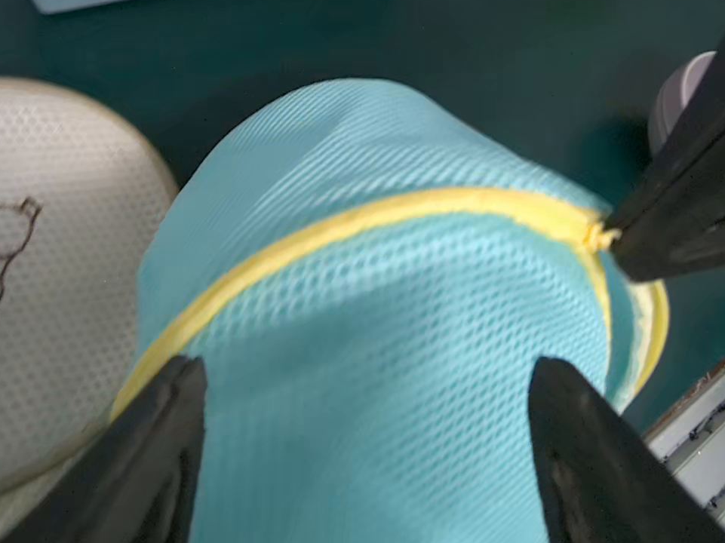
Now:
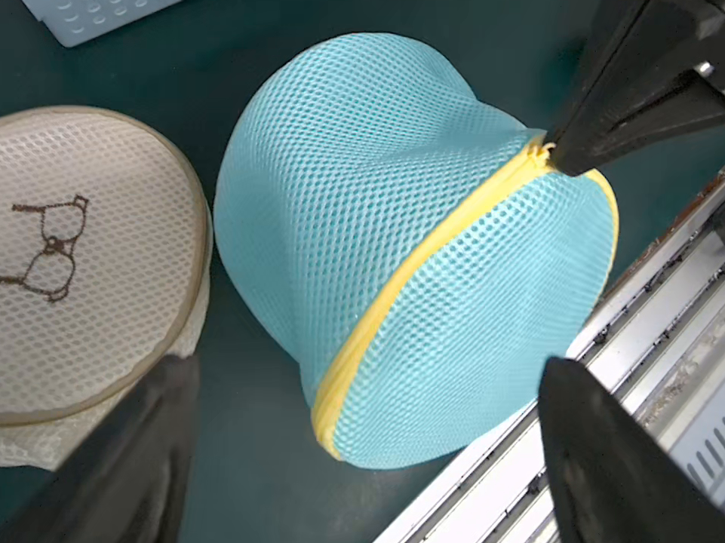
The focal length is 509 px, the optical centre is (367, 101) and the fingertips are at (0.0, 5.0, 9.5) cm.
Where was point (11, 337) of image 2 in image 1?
out of view
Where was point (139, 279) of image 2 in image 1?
[84, 326]
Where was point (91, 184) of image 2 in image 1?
[49, 188]
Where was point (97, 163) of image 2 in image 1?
[64, 162]
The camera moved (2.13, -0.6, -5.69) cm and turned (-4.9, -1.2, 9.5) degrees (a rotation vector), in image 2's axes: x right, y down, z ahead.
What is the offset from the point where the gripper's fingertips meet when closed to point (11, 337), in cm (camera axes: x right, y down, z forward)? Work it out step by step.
Same point in image 1: out of view, so can't triangulate
Estimated depth ≈ 23.3 cm
Right of the camera ≈ -16.3 cm
Down from the camera ≈ 10.2 cm
Offset = (right, down, depth) − fingertips = (-16.3, 10.2, 23.3) − (0.0, 5.0, 9.5) = (-16.3, 5.2, 13.8) cm
Is that point where the fingertips would close? no
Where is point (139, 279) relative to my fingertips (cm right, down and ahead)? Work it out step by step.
Same point in image 1: (84, 326)
Lens distortion: small
Corrected for the turn = (84, 326) rotated by (4.9, 1.2, -9.5) degrees = (143, 314)
Parallax in y = 314 − 279 = 35 px
Pixels from centre = 314 − 101 = 213 px
Depth = (focal length × move down − pixels from centre × move ahead) ÷ parallax = (509 × (-0.6) − 213 × (-5.69)) ÷ 35 = (-305.4 − (-1211.97)) ÷ 35 = 906.57 ÷ 35 = 25.9 cm
Right of the camera ≈ -11.6 cm
Down from the camera ≈ 8.5 cm
Offset = (right, down, depth) − fingertips = (-11.6, 8.5, 25.9) − (0.0, 5.0, 9.5) = (-11.6, 3.5, 16.4) cm
Is that point where the fingertips would close? no
